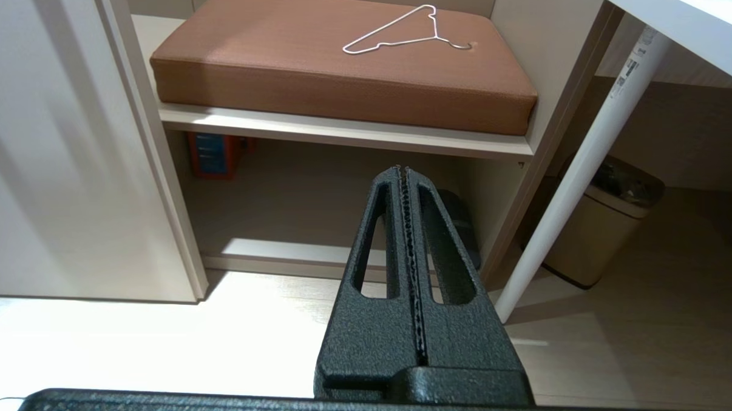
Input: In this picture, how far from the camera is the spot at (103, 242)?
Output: The depth is 73.7 centimeters.
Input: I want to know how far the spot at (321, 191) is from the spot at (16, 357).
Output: Somewhere around 73.3 centimeters.
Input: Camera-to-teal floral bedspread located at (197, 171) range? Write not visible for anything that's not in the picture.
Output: not visible
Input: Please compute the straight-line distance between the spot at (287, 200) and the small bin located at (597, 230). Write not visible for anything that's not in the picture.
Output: Around 76.1 centimeters, point to point.
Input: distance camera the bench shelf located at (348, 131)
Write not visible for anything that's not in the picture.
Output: It's 69.3 centimeters away.
